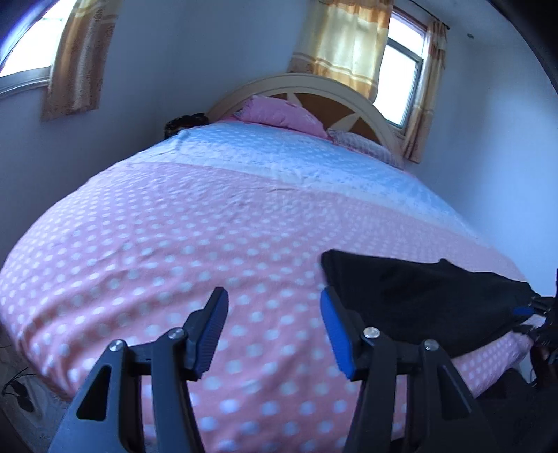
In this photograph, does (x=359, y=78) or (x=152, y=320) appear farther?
(x=359, y=78)

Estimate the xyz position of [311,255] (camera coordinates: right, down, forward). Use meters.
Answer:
(0.045, 0.021, 0.238)

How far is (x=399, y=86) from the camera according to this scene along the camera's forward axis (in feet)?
4.838

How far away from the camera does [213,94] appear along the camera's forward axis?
60.30 inches

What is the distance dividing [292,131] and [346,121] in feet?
2.505

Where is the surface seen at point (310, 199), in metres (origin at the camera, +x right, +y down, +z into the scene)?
(0.068, -0.069, 0.377)

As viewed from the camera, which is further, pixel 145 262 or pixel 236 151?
pixel 236 151

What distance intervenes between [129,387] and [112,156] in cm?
153.5

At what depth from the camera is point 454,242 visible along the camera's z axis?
16.92 inches

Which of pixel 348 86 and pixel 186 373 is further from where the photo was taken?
pixel 348 86

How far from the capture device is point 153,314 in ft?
0.429

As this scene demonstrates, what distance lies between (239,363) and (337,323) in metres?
0.077

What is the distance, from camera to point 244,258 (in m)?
0.205

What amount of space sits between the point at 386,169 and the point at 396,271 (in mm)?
1127

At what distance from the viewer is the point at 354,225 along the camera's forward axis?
335 mm

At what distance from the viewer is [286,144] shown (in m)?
0.824

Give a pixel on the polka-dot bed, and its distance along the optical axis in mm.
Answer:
[174,244], 195 mm

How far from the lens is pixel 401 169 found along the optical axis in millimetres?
1474
